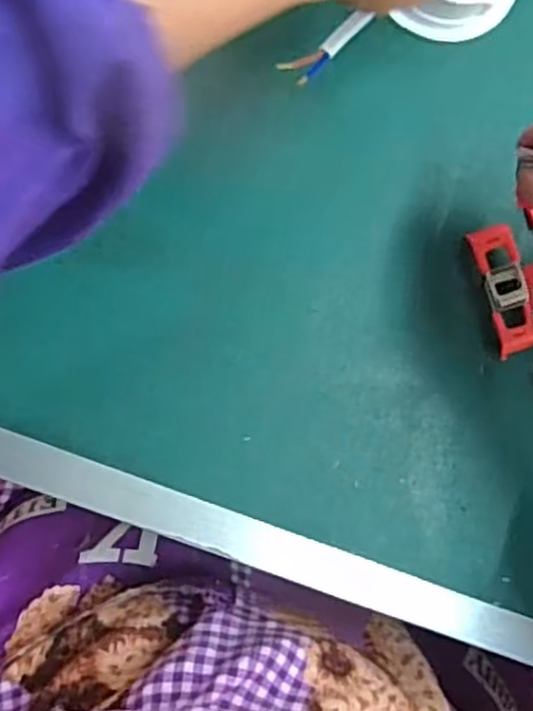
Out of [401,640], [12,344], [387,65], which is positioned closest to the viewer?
[12,344]

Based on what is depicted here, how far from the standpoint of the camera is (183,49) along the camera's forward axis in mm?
189

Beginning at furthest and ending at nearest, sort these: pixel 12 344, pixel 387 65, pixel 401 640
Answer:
pixel 401 640 → pixel 387 65 → pixel 12 344

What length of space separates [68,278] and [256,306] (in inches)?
3.22

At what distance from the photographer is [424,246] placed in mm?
355

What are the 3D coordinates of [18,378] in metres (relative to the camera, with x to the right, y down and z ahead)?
(-0.105, 0.010, 0.325)

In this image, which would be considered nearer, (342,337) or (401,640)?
(342,337)

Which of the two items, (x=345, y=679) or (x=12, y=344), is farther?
(x=345, y=679)

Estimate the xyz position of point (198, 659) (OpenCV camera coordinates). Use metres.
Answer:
(-0.032, 0.142, 0.348)

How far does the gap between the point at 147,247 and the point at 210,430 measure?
8.4 cm

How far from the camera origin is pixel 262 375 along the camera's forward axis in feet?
1.125

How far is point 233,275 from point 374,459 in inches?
4.10

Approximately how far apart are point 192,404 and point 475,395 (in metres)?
0.130

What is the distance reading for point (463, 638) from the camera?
1.187 ft

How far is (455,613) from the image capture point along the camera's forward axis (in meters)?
0.370

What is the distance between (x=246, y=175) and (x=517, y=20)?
0.486ft

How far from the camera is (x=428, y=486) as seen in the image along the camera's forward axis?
347 mm

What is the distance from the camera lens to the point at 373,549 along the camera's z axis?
0.340 metres

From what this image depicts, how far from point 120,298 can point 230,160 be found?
3.04 inches

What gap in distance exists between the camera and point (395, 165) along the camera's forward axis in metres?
0.356

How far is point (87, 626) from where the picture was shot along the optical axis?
15.49 inches

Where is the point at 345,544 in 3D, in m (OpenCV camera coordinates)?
(0.036, 0.085, 0.339)

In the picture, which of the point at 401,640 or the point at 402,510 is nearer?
the point at 402,510
